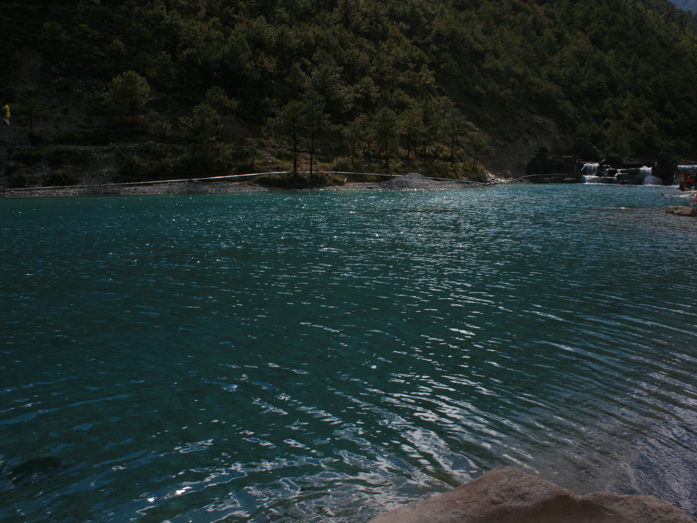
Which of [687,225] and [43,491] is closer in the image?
[43,491]

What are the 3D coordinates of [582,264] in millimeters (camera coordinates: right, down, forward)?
(10603, 130, 20777)

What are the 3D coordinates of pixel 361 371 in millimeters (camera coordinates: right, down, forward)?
(291, 2374, 10090)

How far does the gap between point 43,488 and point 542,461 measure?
23.1ft

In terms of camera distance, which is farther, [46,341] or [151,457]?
[46,341]

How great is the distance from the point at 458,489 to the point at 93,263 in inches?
819

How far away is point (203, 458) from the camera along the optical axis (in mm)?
7051

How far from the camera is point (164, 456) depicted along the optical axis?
7124 mm

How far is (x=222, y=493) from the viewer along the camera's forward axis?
627cm

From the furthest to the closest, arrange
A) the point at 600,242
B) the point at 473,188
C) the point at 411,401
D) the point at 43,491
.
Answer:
the point at 473,188
the point at 600,242
the point at 411,401
the point at 43,491

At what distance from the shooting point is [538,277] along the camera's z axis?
18.4m

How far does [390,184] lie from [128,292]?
200 feet

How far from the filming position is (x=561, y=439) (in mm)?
7398

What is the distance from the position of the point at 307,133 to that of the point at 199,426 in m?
74.1

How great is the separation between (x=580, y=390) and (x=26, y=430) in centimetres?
1002

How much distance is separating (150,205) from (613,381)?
1825 inches

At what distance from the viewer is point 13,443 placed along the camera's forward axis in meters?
7.60

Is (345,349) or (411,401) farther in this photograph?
(345,349)

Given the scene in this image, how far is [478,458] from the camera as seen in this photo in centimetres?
699

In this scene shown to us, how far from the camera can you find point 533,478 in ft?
16.5

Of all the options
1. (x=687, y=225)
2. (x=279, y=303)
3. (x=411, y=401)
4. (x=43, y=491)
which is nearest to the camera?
(x=43, y=491)

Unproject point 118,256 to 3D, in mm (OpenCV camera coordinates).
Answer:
(-11065, -250, 22758)

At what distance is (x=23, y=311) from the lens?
14.4m
